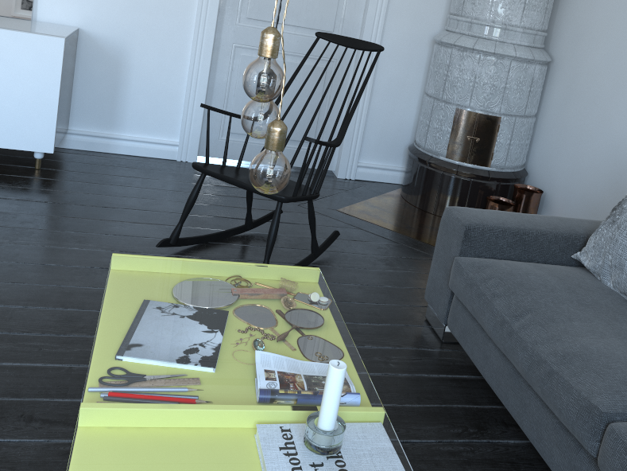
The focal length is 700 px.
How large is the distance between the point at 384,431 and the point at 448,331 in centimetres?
889

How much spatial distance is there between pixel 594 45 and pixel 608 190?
0.82 metres

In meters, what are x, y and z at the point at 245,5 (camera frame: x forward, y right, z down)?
(4.21, -0.42, -1.41)

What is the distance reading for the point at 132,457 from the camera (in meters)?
9.85

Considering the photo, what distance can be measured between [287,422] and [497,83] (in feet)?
26.1

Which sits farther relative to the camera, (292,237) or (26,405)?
(292,237)

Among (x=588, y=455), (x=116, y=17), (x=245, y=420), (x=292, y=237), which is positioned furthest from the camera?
(x=245, y=420)

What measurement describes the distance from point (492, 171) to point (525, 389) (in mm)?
2207

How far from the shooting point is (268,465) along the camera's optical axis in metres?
10.7

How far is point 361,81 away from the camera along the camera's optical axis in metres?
4.44

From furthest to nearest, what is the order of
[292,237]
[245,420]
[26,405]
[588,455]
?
[245,420]
[292,237]
[26,405]
[588,455]

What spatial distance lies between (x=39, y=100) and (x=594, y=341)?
2.90m

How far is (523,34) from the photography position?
3878 mm

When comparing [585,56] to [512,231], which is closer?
[512,231]

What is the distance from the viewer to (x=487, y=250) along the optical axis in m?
2.60

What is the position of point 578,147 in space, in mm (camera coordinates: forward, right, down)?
(3816, 1478, -482)

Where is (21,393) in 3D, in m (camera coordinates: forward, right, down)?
(2.06, -0.80, 0.42)

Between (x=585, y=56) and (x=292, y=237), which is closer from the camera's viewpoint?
(x=292, y=237)

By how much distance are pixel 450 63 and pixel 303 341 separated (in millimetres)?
7584

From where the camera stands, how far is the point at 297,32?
4325mm

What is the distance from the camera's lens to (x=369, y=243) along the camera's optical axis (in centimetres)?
361

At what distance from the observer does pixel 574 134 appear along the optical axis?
12.7 ft

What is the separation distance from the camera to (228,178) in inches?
114
